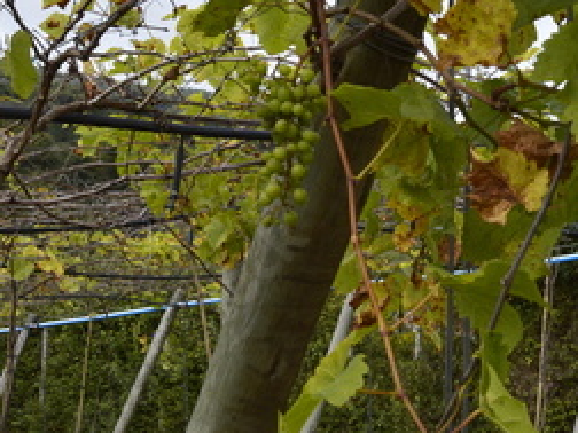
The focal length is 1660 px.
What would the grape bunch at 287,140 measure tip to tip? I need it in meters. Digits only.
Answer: 0.16
